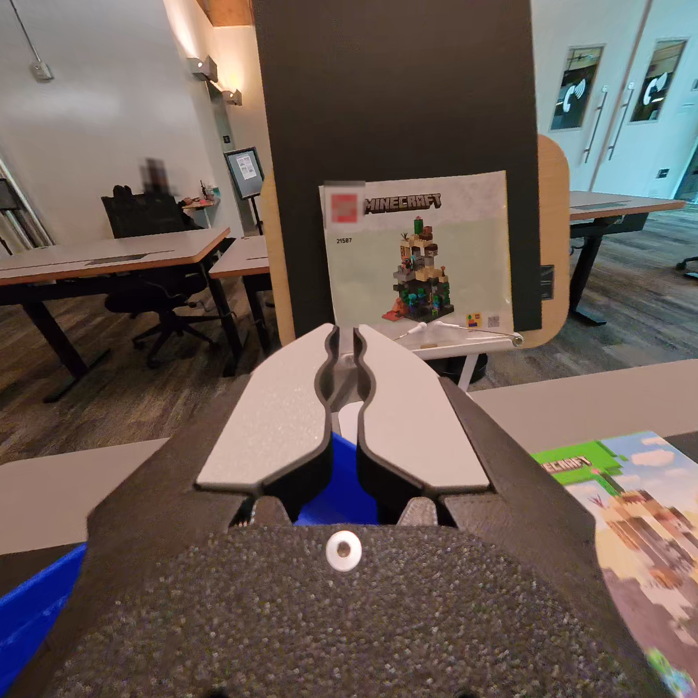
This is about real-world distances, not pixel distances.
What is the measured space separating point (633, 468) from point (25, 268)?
2.21m

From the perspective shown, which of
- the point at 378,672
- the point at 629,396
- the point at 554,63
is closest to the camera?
the point at 378,672

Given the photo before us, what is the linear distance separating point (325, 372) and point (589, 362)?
2084 millimetres

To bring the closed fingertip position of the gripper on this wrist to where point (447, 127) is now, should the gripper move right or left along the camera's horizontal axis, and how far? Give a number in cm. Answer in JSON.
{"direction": "right", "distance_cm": 10.5}

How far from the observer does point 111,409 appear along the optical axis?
165.1 cm

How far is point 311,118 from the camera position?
30.3 centimetres

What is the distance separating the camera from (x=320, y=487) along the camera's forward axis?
7.4 centimetres

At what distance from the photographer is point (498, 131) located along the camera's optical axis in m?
0.31

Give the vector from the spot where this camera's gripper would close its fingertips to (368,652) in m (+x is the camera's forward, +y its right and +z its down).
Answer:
(-0.105, 0.004, 0.050)

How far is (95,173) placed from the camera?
3.49m

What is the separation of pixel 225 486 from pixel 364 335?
71mm

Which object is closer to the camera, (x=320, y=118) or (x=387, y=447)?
(x=387, y=447)

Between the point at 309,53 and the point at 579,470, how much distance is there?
1.606 feet

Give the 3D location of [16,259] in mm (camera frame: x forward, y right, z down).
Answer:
(1623, -1843, -495)

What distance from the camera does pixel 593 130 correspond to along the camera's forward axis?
3947mm

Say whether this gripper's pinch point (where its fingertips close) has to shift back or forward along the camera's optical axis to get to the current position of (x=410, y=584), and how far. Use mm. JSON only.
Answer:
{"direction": "back", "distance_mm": 98}

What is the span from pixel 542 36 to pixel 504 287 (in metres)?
5.15

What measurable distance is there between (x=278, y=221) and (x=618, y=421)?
1.800 ft

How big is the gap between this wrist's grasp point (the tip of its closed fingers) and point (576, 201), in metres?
2.28

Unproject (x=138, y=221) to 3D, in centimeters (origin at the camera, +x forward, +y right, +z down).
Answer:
(199.1, -143.0, -86.4)

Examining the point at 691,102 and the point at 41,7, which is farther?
the point at 691,102

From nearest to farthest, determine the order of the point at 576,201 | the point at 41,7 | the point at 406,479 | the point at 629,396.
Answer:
the point at 406,479
the point at 629,396
the point at 576,201
the point at 41,7

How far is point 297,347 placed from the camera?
109mm

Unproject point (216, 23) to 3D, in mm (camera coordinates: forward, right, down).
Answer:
(4878, -2213, -5422)

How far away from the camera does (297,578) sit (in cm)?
4.6

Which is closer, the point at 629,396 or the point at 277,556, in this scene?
the point at 277,556

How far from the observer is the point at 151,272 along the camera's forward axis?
55.59 inches
